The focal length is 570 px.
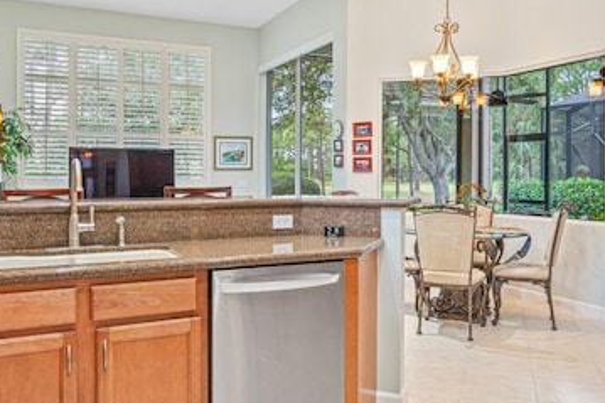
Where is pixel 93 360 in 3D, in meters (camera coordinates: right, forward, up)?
(-0.75, 2.05, -0.56)

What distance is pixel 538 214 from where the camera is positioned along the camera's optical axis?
558cm

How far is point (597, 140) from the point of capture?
5004mm

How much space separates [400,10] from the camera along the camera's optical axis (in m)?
5.92

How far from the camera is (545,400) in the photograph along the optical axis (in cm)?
319

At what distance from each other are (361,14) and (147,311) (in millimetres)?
4773

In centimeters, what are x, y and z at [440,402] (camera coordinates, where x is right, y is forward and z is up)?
(75, 315, -109)

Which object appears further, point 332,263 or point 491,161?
point 491,161

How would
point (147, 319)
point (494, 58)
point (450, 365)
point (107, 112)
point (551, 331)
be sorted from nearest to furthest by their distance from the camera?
point (147, 319) < point (450, 365) < point (551, 331) < point (494, 58) < point (107, 112)

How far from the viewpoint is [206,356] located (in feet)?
7.37

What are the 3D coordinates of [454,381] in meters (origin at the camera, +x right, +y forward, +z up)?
(0.90, 3.46, -1.07)

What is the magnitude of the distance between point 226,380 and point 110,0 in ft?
20.5

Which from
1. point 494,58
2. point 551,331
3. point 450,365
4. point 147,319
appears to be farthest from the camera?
point 494,58

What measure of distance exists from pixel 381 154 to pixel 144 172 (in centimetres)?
246

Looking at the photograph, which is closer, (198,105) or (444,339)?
(444,339)

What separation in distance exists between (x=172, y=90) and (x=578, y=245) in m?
5.54

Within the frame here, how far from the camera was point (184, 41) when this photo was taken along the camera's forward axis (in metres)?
8.07

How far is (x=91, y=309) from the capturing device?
2039 millimetres

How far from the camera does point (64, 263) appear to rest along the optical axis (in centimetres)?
214

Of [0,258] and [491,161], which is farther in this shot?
[491,161]

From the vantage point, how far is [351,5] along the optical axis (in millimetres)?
6099

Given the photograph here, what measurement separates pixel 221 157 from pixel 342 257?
6.04 meters

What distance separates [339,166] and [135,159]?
225cm
